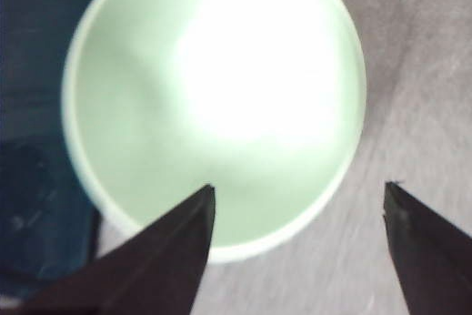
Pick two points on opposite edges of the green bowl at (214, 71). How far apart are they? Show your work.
Physical size ≈ 13.9 cm
Edges: (70, 45), (358, 139)
Apparent size = √((358 − 70)² + (139 − 45)²) = 303 px
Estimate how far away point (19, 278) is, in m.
0.247
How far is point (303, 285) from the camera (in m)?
0.218
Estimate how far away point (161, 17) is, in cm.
21.4
